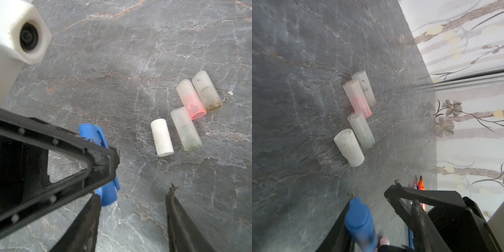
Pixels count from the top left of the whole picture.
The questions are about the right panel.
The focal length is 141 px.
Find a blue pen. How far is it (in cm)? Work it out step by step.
Location: (359, 219)
Edge pixels: (347, 229), (373, 222)
Span in the image = sqrt((373 - 347)**2 + (229 - 222)**2) = 27 px
Actual span ~ 1.3 cm
Depth = focal length * actual span / span in the image = 141 * 1.3 / 27 = 6.8 cm
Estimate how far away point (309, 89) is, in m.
0.10
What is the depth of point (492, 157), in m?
0.65
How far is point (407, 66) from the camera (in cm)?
31.4
